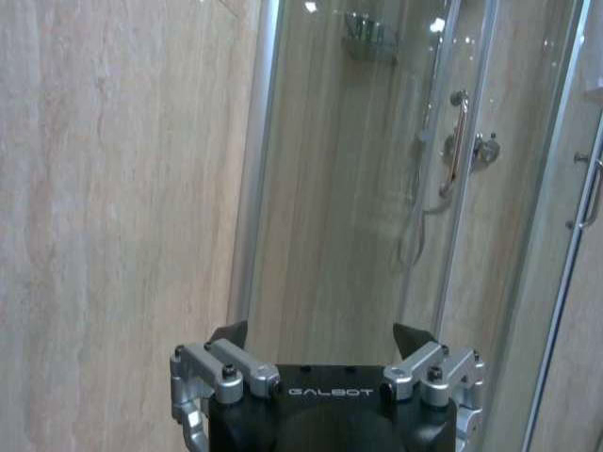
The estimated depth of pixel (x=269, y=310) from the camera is 29.5 in.
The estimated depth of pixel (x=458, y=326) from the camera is 51.7 in.
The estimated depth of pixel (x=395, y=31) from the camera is 25.5 in.
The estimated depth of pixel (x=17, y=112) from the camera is 12.2 in.
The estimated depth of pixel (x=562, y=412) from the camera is 47.8 in.
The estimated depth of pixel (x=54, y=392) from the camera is 15.4 in.
